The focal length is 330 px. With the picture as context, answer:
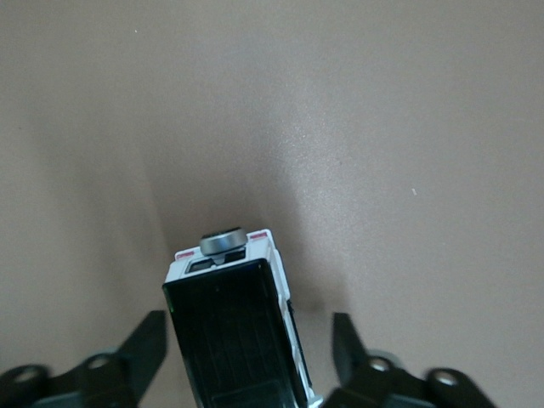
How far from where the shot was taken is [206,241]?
0.470 feet

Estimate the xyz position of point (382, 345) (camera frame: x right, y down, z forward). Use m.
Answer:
(0.061, 0.079, 0.185)

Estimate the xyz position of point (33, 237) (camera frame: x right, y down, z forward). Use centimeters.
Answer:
(-12.8, 1.7, 17.3)

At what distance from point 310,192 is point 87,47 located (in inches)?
5.52

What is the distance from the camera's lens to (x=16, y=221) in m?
0.173

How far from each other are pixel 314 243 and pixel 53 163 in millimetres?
146

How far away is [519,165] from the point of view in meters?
0.184

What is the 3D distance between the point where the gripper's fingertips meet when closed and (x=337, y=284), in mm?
52

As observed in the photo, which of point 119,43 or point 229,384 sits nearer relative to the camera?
point 229,384

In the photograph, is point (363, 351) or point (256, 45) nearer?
point (363, 351)

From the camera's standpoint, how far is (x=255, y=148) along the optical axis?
6.96 inches

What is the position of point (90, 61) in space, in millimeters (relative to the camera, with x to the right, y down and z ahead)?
(-96, -75, 171)

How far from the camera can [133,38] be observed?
171 millimetres

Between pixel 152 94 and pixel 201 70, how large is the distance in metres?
0.029

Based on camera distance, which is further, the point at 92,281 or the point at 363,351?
the point at 92,281

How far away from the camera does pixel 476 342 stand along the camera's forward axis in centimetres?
18.8

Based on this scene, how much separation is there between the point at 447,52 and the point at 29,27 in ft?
0.729

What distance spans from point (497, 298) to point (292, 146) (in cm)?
14.6

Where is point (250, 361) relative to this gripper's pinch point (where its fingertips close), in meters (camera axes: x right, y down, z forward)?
(0.001, 0.002, -0.034)

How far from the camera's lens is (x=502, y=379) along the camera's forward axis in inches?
7.47

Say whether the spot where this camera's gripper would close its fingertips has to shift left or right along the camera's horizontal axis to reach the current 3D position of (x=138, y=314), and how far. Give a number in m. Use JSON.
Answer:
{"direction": "left", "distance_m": 0.063}

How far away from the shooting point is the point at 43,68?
6.68 inches

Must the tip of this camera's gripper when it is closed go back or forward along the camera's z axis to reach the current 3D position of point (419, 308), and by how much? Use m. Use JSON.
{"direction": "forward", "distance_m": 0.022}

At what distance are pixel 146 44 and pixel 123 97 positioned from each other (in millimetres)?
30

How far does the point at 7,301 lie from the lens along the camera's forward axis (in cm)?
17.4
